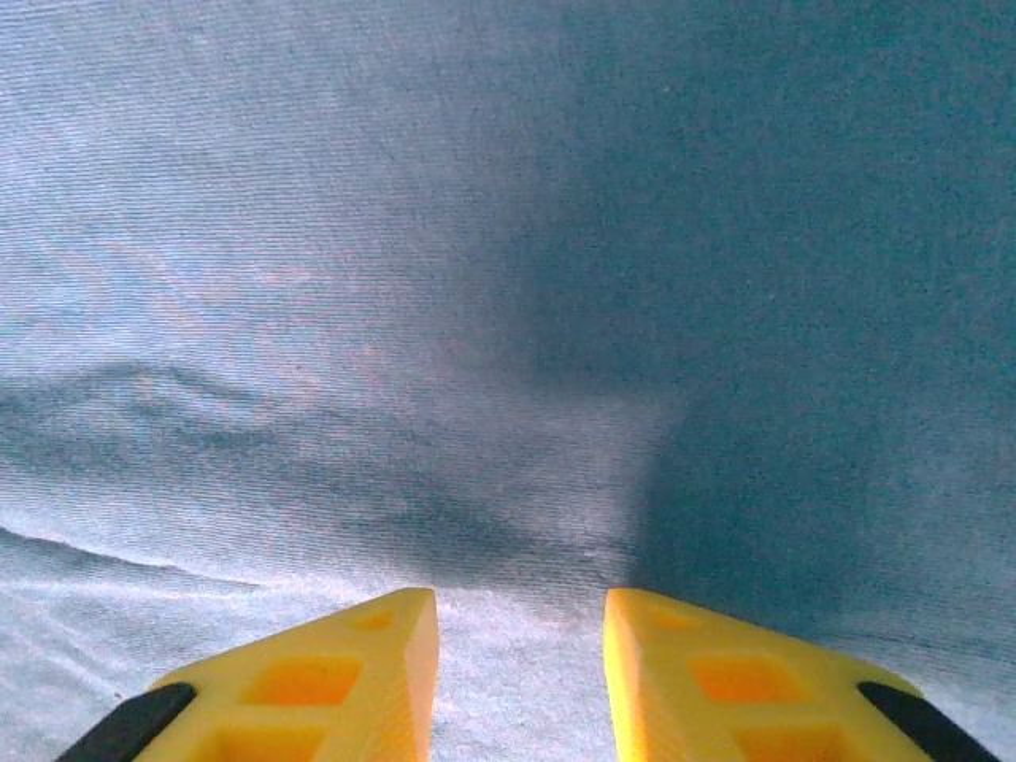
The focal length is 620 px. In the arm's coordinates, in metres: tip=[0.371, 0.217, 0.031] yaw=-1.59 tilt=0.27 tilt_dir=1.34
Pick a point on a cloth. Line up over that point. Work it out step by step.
Cloth: at (524, 308)
Going straight down, the gripper lands at: (544, 548)
Offset right in the picture: about -0.004 m
Offset up in the picture: about 0.043 m
Picture right, in the arm's axes = (cos(yaw), sin(yaw)) = (cos(-1.59), sin(-1.59)) = (-0.019, -1.000)
Picture up, in the arm's axes = (-sin(yaw), cos(yaw)) = (1.000, -0.019)
Move = offset right * picture right + offset up * picture up = -0.004 * (-0.019, -1.000) + 0.043 * (1.000, -0.019) = (0.043, 0.003) m
Goal = tip + move = (0.371, 0.217) + (0.043, 0.003) = (0.414, 0.220) m
Length of the move = sqrt(0.043^2 + 0.003^2) = 0.043 m
Lined up before moving (within 0.02 m)? 0.043 >= 0.02, so no
